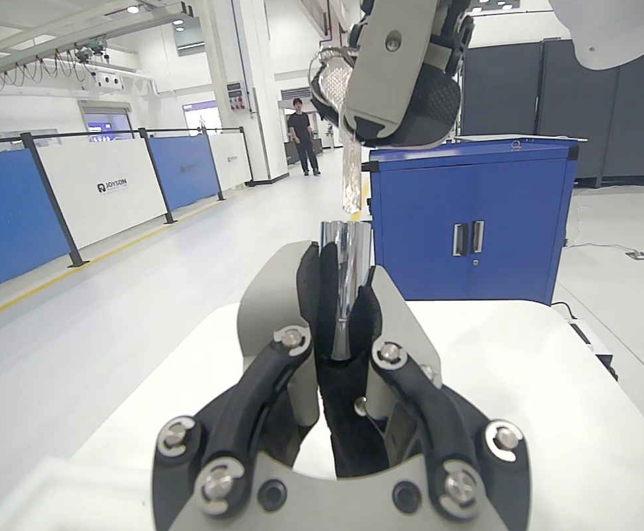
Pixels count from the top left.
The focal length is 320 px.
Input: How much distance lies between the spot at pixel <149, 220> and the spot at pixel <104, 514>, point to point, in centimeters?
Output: 462 centimeters
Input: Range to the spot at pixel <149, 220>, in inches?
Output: 168 inches
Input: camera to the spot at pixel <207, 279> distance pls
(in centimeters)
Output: 236 centimeters
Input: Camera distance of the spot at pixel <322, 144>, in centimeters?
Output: 729 centimeters
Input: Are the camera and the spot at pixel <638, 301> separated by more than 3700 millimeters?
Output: Nope
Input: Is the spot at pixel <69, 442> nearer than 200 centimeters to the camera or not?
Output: Yep
